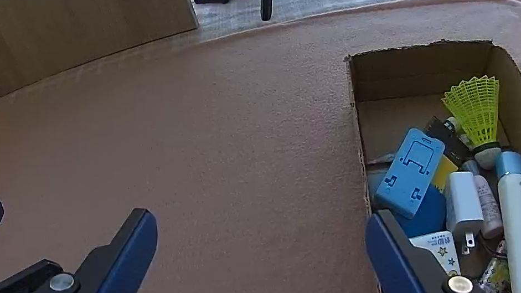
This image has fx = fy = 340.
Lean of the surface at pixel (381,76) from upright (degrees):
7°
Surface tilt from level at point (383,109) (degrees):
2°
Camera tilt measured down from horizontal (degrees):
52°
